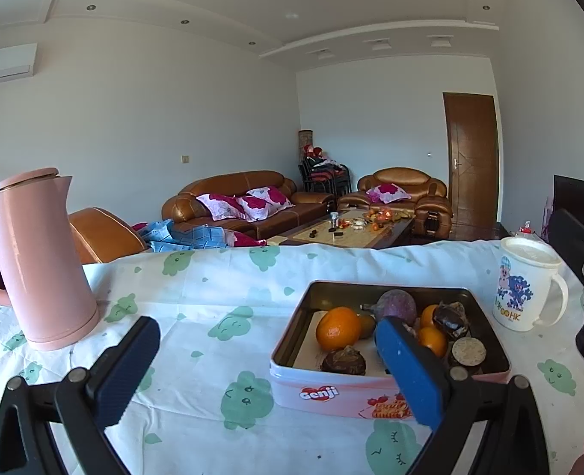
estimated depth of the cloud-print tabletop at (206,336)	0.28 metres
real distance the purple round fruit at (396,304) to the cloud-print tabletop at (206,336)	0.22 metres
deeper object, the purple round fruit at (396,304) vs the point at (134,146)	the point at (134,146)
camera range to the point at (317,180)	4.04 metres
range the point at (341,458) to the point at (81,162)	2.61 metres
the point at (457,345) camera depth	0.18 metres
lens-to-point at (341,458) distance	0.13 metres
